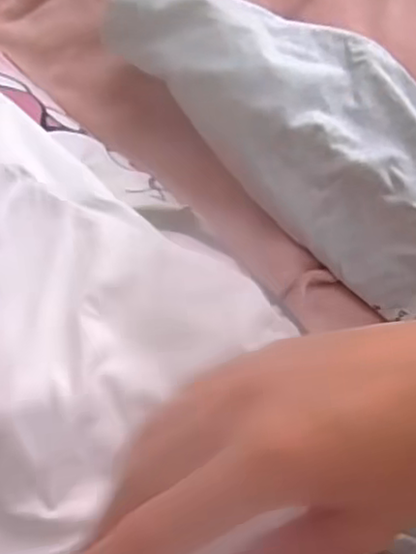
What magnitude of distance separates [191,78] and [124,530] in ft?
1.136

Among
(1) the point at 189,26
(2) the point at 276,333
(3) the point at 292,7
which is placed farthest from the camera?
(3) the point at 292,7

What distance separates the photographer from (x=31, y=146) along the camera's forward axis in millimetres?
407

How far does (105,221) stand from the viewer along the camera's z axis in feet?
1.192

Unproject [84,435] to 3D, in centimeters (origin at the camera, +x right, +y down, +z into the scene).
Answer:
(-5.3, 7.2, 29.1)

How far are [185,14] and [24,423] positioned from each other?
304mm

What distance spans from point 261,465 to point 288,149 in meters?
0.326

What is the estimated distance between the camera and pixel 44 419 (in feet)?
0.967

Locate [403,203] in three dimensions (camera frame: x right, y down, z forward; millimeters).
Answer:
(147, -54, 462)

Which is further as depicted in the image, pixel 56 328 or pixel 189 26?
pixel 189 26

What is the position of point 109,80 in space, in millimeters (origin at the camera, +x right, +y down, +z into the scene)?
(-72, -152, 534)

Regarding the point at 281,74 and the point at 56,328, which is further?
the point at 281,74

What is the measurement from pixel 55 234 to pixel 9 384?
3.56 inches

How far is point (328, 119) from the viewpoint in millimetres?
470

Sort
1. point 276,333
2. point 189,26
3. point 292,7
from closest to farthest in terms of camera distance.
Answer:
1. point 276,333
2. point 189,26
3. point 292,7

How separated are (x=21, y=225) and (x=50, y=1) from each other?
283mm

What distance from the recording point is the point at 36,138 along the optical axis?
0.413m

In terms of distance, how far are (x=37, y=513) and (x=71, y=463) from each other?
2.4 cm

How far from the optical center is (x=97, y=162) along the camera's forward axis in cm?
43.2

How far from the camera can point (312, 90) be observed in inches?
18.55

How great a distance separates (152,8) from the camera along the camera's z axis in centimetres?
46.6

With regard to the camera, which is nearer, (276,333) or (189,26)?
(276,333)

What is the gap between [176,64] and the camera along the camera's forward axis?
1.530ft
